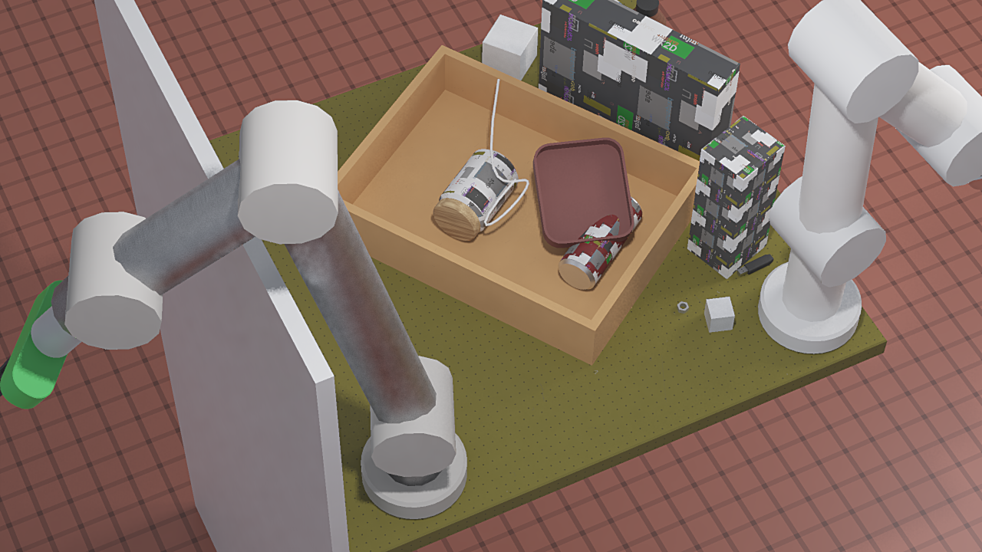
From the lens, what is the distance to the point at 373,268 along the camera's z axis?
220.0 cm

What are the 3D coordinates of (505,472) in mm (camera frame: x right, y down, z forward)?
(18, 234, 2541)

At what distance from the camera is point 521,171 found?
9.220 ft

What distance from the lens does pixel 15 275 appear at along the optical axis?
3815 millimetres

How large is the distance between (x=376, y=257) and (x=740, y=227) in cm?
46.4

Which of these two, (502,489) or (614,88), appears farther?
(614,88)

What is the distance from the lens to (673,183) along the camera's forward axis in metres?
2.773

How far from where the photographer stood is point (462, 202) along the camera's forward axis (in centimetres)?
269.5

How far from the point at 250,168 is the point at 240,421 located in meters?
0.736

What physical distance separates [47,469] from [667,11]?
1.520 metres

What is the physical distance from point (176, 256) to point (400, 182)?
74.4cm

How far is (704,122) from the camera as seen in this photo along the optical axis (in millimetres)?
2707

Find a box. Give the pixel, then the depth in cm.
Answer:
(636, 73), 272.1 cm

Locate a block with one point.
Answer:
[510,47]

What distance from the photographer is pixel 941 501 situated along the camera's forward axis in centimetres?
356.2

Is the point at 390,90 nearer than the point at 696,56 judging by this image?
No

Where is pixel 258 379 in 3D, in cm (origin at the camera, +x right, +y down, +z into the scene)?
(-26.7, 11.8, 244.7)

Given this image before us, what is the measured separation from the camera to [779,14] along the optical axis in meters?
4.211

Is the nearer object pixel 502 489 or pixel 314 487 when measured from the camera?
pixel 314 487
